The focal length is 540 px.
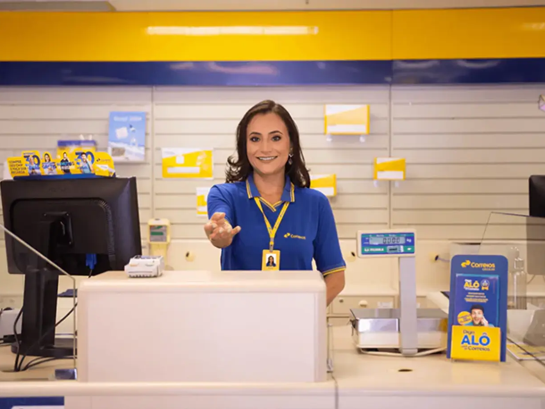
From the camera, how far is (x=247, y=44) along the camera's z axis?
4488 mm

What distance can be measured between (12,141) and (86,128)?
663mm

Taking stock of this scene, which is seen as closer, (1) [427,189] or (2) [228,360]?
(2) [228,360]

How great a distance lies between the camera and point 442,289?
4.49 metres

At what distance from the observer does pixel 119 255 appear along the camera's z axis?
2010mm

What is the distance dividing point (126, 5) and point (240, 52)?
39.1 inches

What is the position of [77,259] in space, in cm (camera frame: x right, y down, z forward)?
(-75, 21, 207)

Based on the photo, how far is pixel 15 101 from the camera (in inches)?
181

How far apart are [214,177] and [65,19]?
5.92 feet

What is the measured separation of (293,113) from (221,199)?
8.04 feet

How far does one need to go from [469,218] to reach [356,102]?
1.38m

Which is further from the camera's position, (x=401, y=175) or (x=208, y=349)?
(x=401, y=175)

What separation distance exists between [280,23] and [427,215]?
204 centimetres

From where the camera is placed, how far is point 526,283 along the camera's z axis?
210 cm

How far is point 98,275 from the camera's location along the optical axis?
5.37 ft

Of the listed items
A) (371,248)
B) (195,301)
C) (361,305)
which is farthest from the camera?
(361,305)

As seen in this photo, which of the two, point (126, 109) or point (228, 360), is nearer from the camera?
point (228, 360)

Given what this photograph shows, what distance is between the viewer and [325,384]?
1490mm

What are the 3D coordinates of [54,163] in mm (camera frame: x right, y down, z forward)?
(-818, -152, 2008)

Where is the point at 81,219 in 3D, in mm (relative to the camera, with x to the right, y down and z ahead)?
(-713, 57, 2006)

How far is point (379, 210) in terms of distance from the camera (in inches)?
181

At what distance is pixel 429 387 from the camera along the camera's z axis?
1496mm

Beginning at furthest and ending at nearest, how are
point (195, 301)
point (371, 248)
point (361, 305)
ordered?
point (361, 305)
point (371, 248)
point (195, 301)
